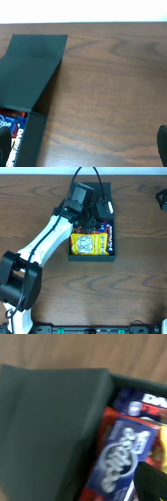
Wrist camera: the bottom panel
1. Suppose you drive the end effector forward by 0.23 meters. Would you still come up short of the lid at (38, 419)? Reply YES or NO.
NO
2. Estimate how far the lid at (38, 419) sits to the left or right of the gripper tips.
Around 0.032 meters left.
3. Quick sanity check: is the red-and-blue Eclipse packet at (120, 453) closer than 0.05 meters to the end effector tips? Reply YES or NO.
NO
